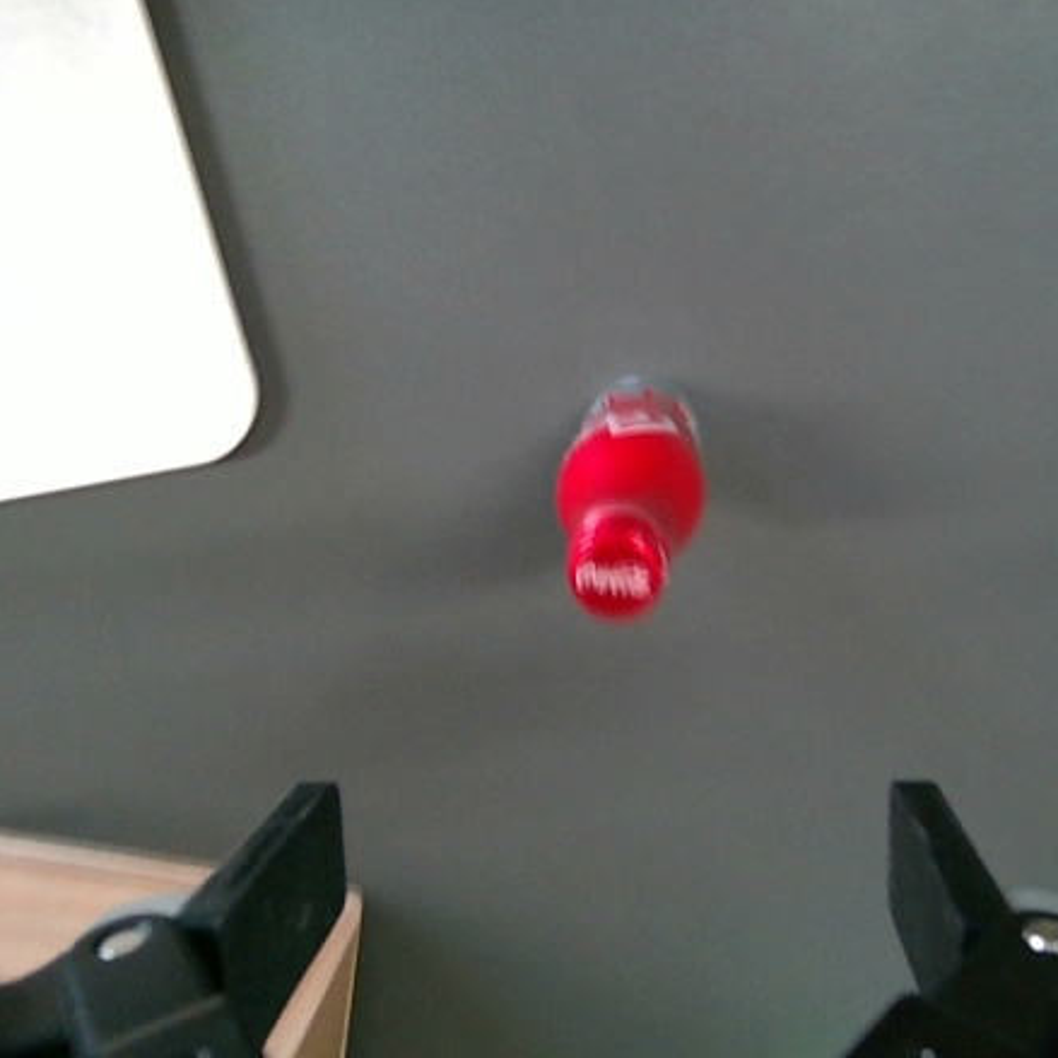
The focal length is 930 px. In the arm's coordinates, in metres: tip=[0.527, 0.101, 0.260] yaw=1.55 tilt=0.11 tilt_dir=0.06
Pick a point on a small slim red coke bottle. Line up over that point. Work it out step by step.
Small slim red coke bottle: pixel (630, 480)
Where the gripper would land: (628, 565)
Offset right in the picture ≈ 0.000 m
Offset up in the picture ≈ 0.015 m
Picture right, in the arm's axes = (cos(yaw), sin(yaw)) = (cos(1.55), sin(1.55)) = (0.021, 1.000)
Picture up, in the arm's axes = (-sin(yaw), cos(yaw)) = (-1.000, 0.021)
Move = offset right × picture right + offset up × picture up = 0.000 × (0.021, 1.000) + 0.015 × (-1.000, 0.021) = (-0.015, 0.000) m
Goal = tip + move = (0.527, 0.101) + (-0.015, 0.000) = (0.512, 0.101) m
Length of the move = √((-0.015)² + 0.000²) = 0.015 m
Lined up to begin with (within 0.02 m)? 0.015 < 0.02, so yes
